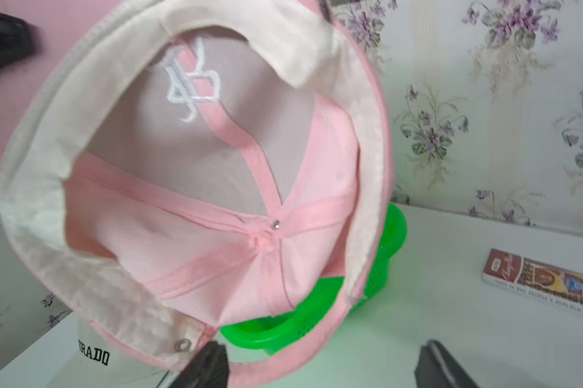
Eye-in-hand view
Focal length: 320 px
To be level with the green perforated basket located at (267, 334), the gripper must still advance 161 mm.
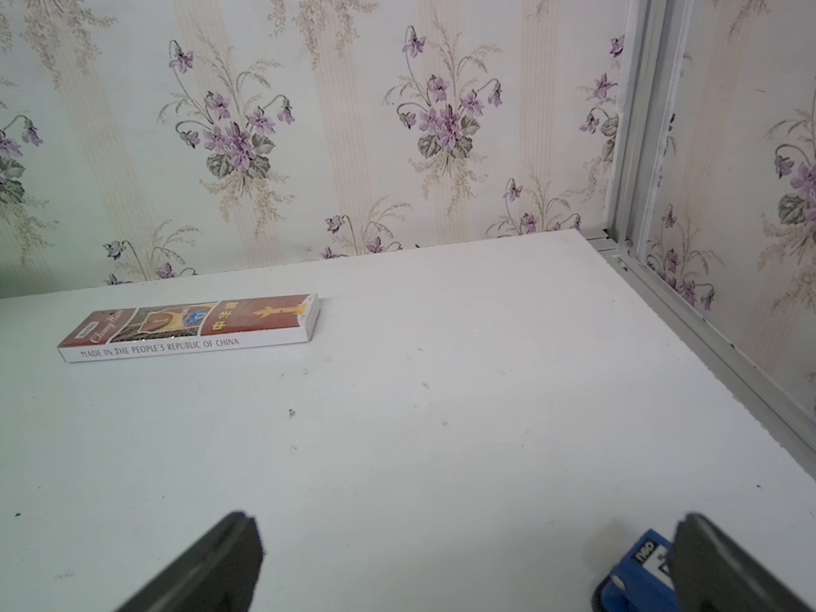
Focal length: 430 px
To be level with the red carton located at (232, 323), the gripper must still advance 240 mm.
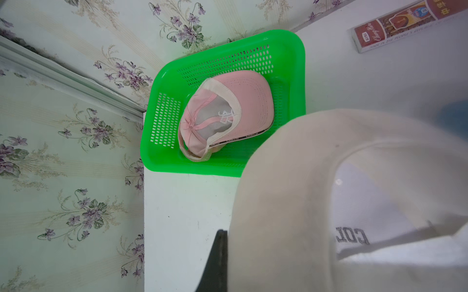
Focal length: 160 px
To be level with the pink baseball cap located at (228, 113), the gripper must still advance 337 mm.
